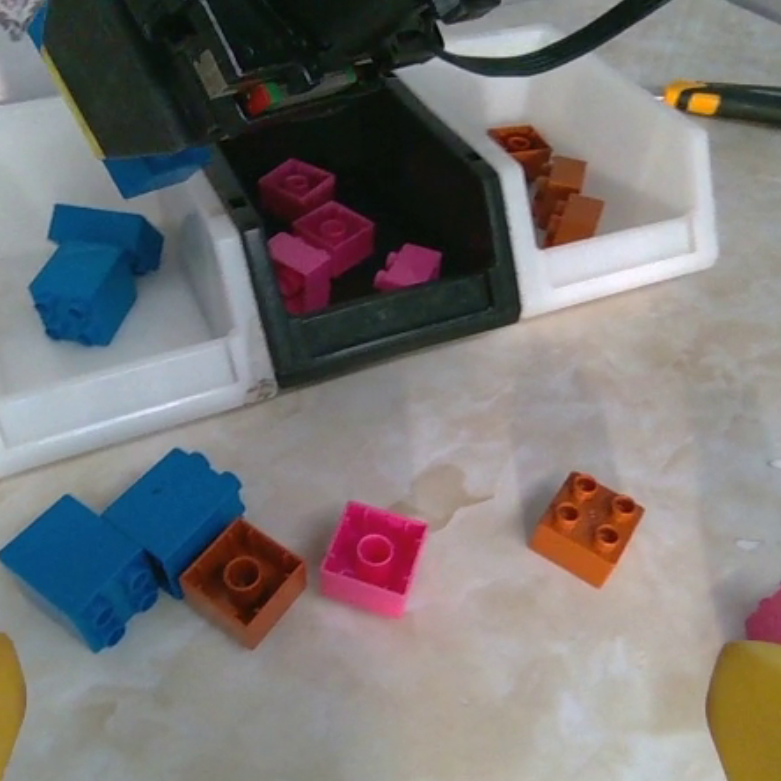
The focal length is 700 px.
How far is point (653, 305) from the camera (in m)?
0.377
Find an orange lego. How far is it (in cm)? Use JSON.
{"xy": [521, 141], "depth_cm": 43.8}
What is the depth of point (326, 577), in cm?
24.3
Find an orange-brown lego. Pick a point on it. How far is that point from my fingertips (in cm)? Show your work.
Where the fingertips would meet: at (365, 673), depth: about 9.4 cm
Orange-brown lego: at (588, 525), depth: about 26.3 cm
Forward = object depth - fingertip depth = 26.3 - 9.4 = 16.9 cm
Right of the fingertips: about 8.6 cm
Down from the fingertips: about 0.5 cm
Distance = sqrt(forward^2 + right^2 + down^2) = sqrt(16.9^2 + 8.6^2 + 0.5^2) = 19.0 cm
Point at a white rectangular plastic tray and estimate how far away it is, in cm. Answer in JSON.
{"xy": [29, 401], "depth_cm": 25.9}
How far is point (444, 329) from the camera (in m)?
0.311
